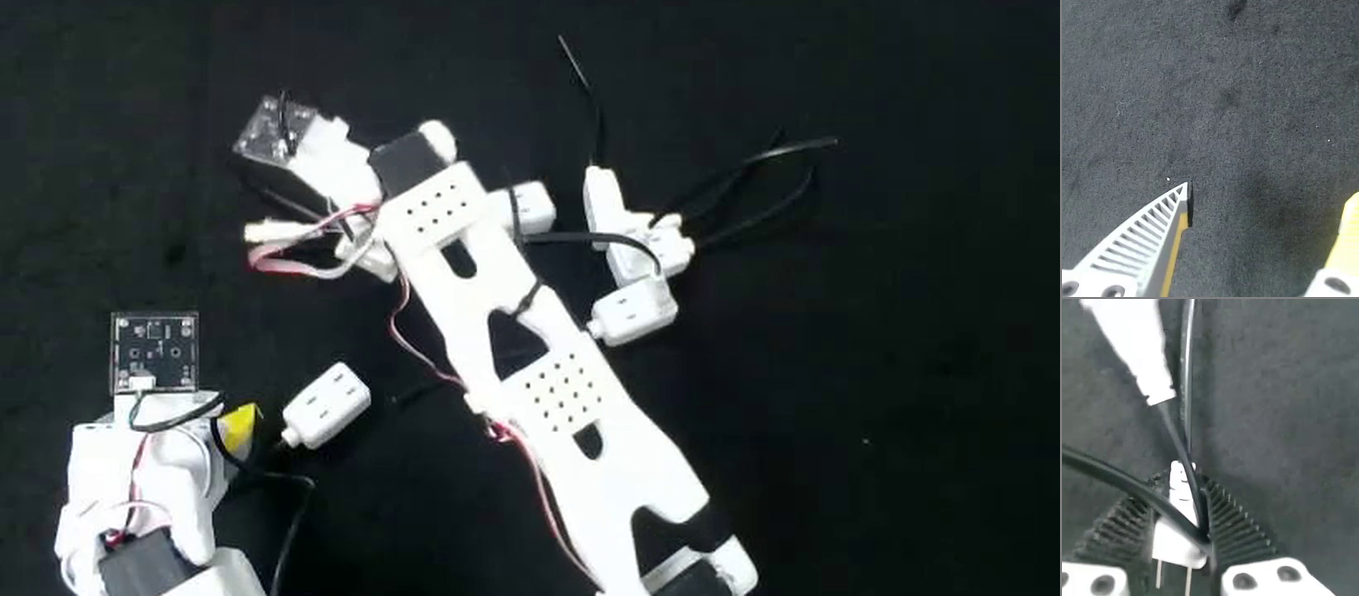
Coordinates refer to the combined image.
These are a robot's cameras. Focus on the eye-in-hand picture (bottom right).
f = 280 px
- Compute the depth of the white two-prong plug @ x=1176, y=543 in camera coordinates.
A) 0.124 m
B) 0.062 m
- A) 0.124 m
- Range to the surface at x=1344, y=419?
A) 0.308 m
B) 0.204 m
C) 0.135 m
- C) 0.135 m
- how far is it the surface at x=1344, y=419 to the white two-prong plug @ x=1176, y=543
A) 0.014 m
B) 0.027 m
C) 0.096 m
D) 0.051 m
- C) 0.096 m
